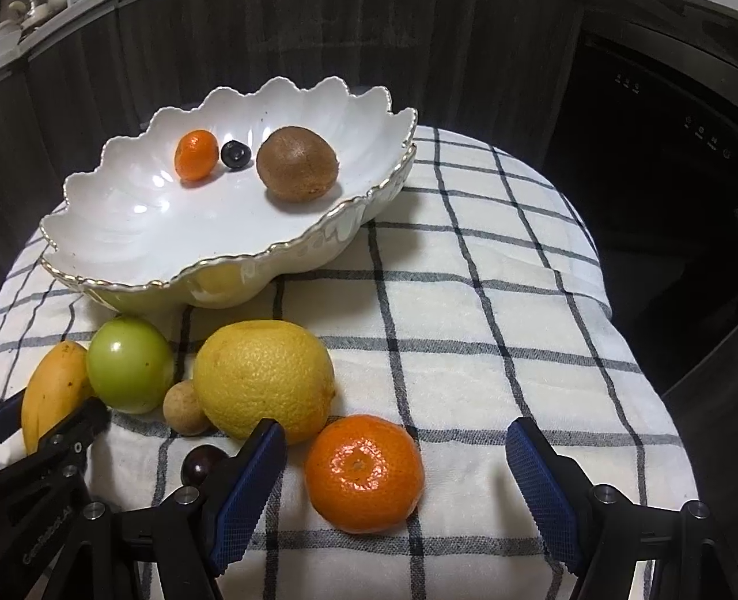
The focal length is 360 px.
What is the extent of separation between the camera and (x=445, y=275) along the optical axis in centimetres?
22.2

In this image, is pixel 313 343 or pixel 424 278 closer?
pixel 313 343

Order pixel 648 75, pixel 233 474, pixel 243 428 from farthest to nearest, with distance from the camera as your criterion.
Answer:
pixel 648 75, pixel 243 428, pixel 233 474

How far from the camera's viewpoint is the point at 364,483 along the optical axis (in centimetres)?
11.0

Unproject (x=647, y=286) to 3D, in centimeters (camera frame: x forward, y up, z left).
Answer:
(42.7, 3.0, -42.9)

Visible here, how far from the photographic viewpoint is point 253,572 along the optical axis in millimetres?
110

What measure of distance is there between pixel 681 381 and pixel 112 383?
593mm

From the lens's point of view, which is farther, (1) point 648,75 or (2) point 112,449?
(1) point 648,75

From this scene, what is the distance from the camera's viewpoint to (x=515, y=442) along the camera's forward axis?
0.096m

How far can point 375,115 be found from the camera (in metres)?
0.266

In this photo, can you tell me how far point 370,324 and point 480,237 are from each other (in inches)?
4.38

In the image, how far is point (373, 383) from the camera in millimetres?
172

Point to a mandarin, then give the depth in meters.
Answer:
(364,473), 0.112 meters

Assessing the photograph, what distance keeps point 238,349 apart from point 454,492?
0.108 meters

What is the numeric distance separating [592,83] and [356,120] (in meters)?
0.550

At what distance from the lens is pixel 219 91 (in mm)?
302

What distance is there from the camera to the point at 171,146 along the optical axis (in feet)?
0.961

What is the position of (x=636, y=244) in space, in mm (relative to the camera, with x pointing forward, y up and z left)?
(451, 100, -428)
